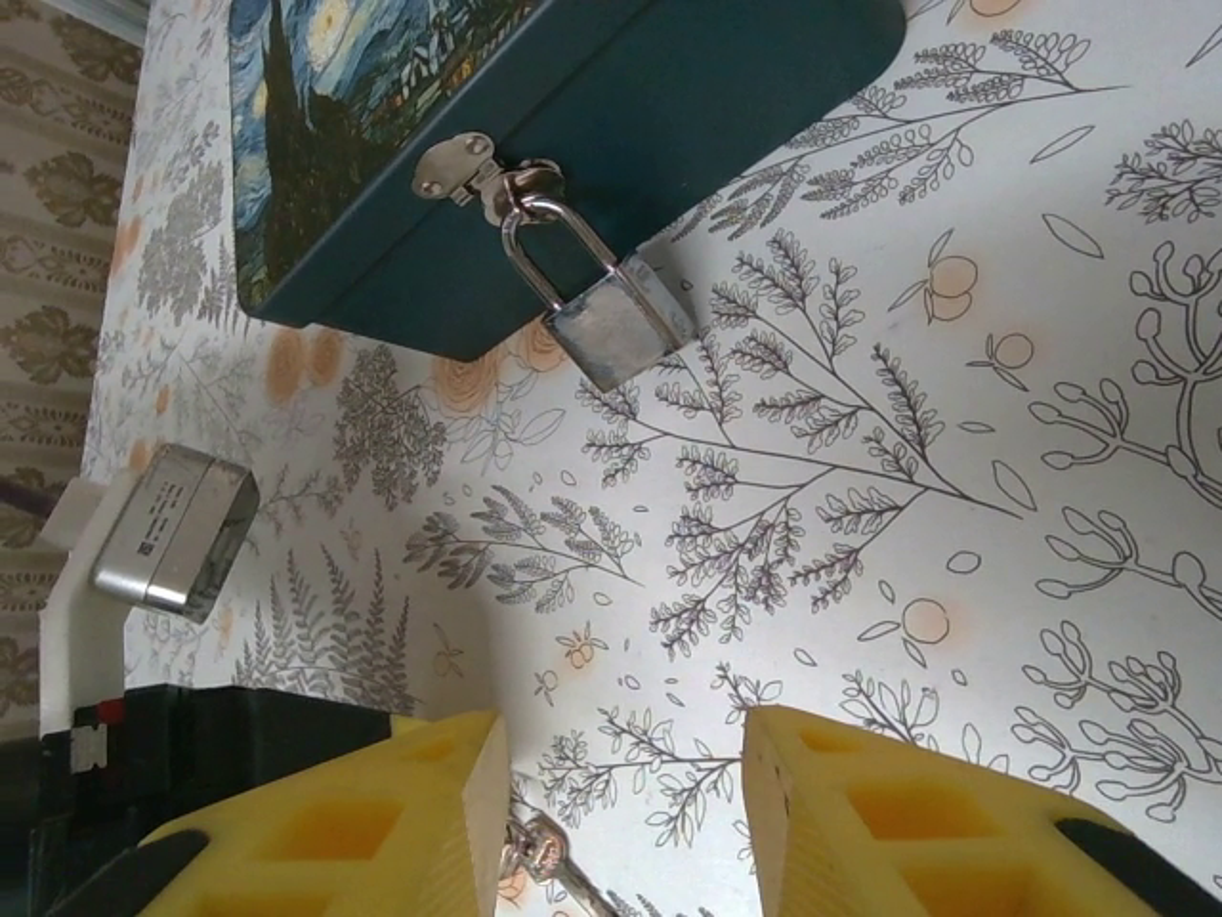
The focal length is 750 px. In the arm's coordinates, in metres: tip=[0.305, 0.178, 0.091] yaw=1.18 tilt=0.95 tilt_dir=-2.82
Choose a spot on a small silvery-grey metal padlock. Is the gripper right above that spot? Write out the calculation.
Small silvery-grey metal padlock: pixel (625, 323)
Where the gripper would land: (886, 696)
Gap right in the picture ~ -0.047 m
Gap up in the picture ~ 0.088 m
Picture right, in the arm's axes = (cos(yaw), sin(yaw)) = (cos(1.18), sin(1.18)) = (0.381, 0.925)
Picture up, in the arm's axes = (-sin(yaw), cos(yaw)) = (-0.925, 0.381)
Move = gap right * picture right + gap up * picture up = -0.047 * (0.381, 0.925) + 0.088 * (-0.925, 0.381) = (-0.099, -0.010) m
New position = tip + move = (0.305, 0.178) + (-0.099, -0.010) = (0.206, 0.168) m
Distance to move = sqrt((-0.099)**2 + (-0.010)**2) = 0.100 m
Lined up (within 0.02 m)? 0.100 >= 0.02, so no
